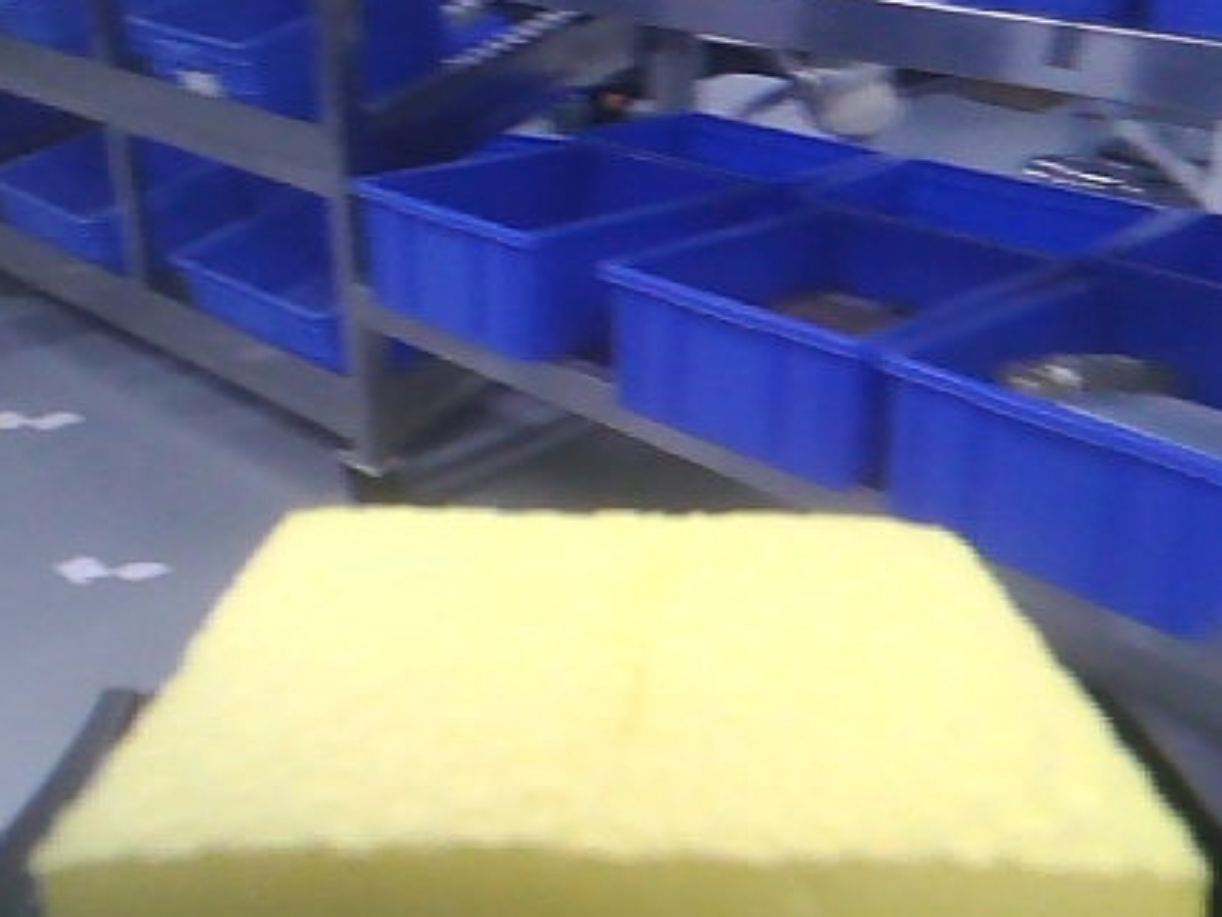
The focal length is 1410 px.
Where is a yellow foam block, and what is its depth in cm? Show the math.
Location: (612, 732)
Edge pixels: (61, 818), (1180, 818)
Apparent size = 1180 - 61 = 1119 px
Actual size: about 6.1 cm
Depth = focal length * actual size / apparent size = 1410 * 6.1 / 1119 = 7.7 cm
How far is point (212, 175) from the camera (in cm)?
258.4
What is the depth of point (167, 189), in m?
2.51
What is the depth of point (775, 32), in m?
1.39
